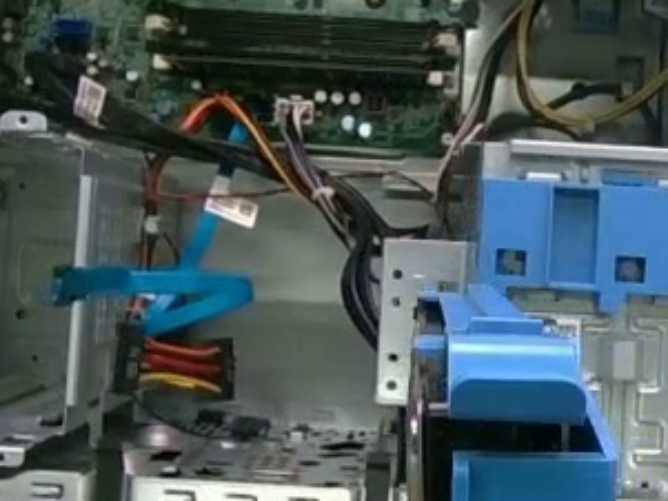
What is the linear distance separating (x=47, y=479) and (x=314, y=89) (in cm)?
23.4

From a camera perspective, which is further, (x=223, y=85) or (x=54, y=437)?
(x=223, y=85)

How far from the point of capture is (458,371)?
0.117m

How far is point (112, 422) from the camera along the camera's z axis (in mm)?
399

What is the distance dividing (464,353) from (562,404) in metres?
0.015

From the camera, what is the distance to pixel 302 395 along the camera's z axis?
1.595 feet

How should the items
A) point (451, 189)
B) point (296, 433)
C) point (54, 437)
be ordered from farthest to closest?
point (296, 433), point (451, 189), point (54, 437)

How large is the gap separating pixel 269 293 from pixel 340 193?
0.321ft

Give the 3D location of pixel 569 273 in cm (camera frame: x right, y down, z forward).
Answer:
(8.4, 0.8, 30.9)

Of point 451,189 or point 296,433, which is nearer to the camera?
point 451,189

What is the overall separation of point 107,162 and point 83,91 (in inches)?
2.16

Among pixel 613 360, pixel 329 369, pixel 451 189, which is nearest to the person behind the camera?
pixel 613 360

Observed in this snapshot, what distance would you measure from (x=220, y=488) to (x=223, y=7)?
0.264 metres

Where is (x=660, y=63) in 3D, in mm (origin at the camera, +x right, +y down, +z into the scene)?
(178, -103, 463)

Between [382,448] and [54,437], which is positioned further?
[382,448]

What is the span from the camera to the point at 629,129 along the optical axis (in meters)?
0.445

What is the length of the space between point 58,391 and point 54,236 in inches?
3.68

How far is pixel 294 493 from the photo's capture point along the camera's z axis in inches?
12.48

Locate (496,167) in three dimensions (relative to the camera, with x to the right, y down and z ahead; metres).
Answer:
(0.059, -0.030, 0.318)

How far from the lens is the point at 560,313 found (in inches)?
12.34

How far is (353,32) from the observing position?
0.460 meters

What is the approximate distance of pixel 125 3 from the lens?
47.7cm

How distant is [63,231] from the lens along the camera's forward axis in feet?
1.625
